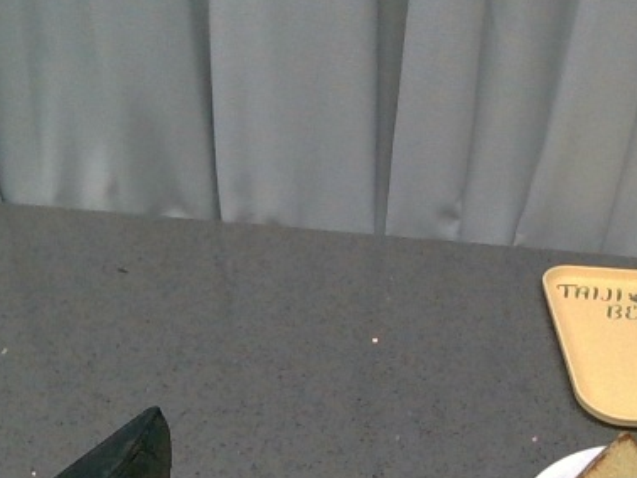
Operator: For the log: distance between point (61,322) and point (91,223)?
a. 3.2 inches
b. 5.0 inches
c. 7.6 inches
Robot: c. 7.6 inches
Operator: What distance is point (380,81) from the camera at?
a. 51.4 inches
b. 26.9 inches
Robot: b. 26.9 inches
Operator: I'd like to know the distance between point (66,455) and point (634,281).
a. 31.0 inches
b. 45.1 inches
c. 21.3 inches
Robot: c. 21.3 inches
Operator: From the camera, how far is point (61,322)?
a. 23.6 inches
b. 46.6 inches
c. 181.2 inches
d. 91.9 inches
Robot: a. 23.6 inches
Operator: Which is farther out, point (290,451) or point (91,223)?
a. point (290,451)
b. point (91,223)
Robot: b. point (91,223)
Operator: At what distance from the camera does point (634,281) appear?
a. 46.5 inches
b. 25.9 inches
Robot: b. 25.9 inches
Operator: What's the depth of point (585,157) in this frame?
a. 6.5 inches
b. 13.0 inches
c. 26.1 inches
Robot: c. 26.1 inches
